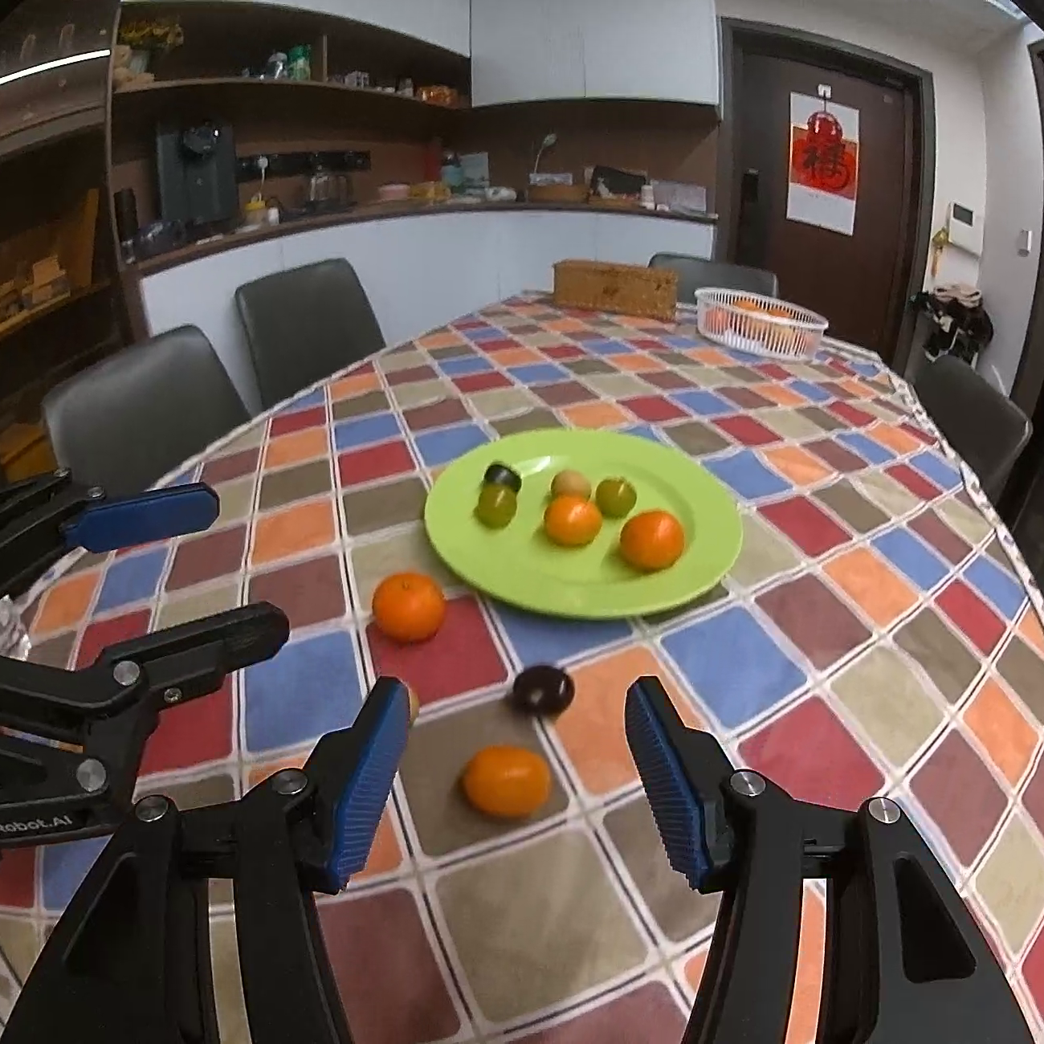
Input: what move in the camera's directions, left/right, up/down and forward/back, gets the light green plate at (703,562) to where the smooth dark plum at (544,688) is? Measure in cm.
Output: left 10.2 cm, down 5.6 cm and back 7.0 cm
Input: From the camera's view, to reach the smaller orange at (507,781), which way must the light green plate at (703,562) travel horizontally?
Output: left
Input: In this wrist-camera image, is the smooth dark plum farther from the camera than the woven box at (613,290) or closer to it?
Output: closer
